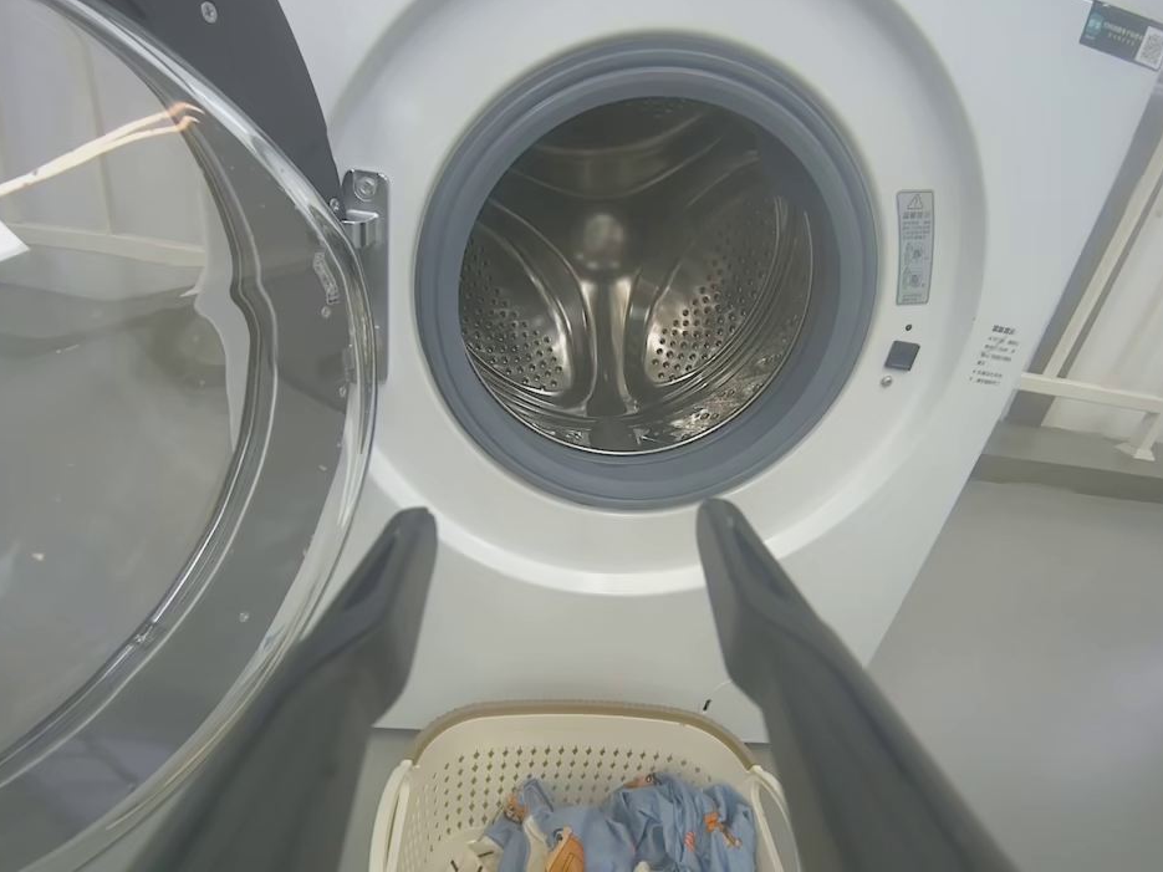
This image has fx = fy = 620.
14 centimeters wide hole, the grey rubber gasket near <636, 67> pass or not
No
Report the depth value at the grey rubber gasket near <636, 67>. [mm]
Approx. 373 millimeters
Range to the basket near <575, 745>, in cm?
Approx. 54.2 centimeters
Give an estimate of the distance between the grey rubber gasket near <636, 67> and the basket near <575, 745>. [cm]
Approx. 52.4 centimeters
